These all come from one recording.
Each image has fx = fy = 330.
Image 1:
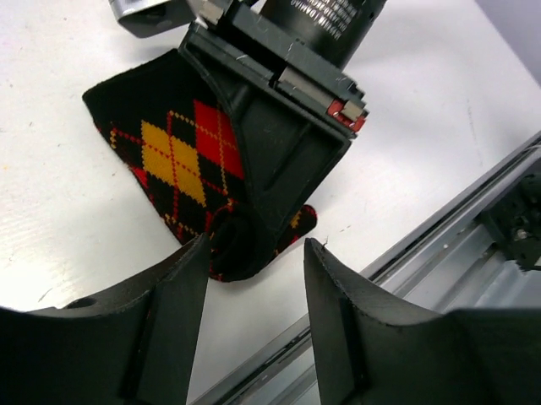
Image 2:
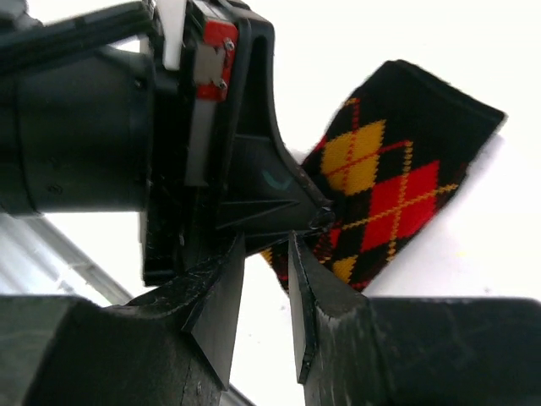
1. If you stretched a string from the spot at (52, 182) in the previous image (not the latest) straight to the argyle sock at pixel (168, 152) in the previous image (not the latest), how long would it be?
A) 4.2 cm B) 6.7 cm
B) 6.7 cm
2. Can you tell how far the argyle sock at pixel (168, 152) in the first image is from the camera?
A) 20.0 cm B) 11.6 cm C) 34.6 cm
A) 20.0 cm
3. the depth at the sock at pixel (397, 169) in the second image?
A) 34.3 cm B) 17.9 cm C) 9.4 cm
B) 17.9 cm
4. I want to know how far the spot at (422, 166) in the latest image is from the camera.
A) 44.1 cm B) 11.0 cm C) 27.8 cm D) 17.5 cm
D) 17.5 cm
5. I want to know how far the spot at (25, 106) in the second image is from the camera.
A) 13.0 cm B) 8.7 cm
B) 8.7 cm
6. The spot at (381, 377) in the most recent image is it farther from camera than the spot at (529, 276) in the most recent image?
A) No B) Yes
A) No
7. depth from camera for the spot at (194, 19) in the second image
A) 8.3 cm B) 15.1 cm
A) 8.3 cm
